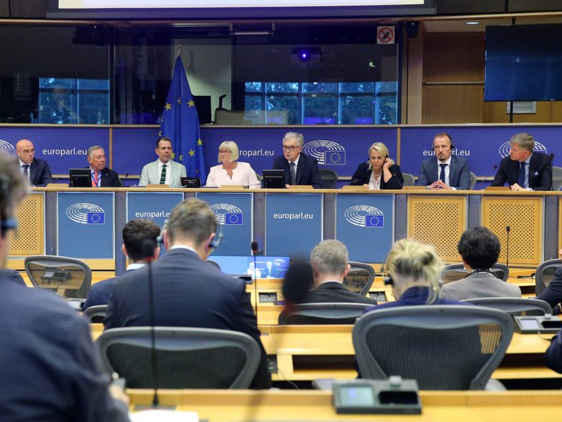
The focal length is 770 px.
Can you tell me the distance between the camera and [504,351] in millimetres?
2525

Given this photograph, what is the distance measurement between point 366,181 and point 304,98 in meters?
3.19

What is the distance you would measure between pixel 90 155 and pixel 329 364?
5769mm

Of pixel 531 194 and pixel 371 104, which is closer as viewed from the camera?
pixel 531 194

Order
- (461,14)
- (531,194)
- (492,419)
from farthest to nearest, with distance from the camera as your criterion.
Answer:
(461,14)
(531,194)
(492,419)

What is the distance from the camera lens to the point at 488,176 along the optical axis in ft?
32.8

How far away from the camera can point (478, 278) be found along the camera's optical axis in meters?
3.97

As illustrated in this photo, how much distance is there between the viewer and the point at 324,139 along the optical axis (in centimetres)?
1039

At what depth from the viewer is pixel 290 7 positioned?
967 cm

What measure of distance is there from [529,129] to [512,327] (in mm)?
7895

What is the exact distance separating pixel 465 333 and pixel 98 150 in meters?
6.49

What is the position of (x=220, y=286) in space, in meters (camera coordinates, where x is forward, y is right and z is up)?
(2.65, -0.21, -0.26)

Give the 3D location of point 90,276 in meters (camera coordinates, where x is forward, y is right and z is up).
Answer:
(4.79, -1.19, -0.41)

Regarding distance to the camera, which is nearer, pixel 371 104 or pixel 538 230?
pixel 538 230

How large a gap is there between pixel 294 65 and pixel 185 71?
161 centimetres

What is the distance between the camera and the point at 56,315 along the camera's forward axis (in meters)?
1.27

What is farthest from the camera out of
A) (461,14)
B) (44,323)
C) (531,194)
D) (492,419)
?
(461,14)

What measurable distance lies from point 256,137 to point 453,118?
10.8ft

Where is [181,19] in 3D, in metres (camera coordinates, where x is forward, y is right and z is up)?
(10.08, -1.30, 2.50)

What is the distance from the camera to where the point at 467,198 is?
7402 millimetres

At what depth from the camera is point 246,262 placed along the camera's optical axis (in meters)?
6.50

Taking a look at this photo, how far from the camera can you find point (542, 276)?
17.0ft

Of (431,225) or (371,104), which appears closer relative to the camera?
(431,225)
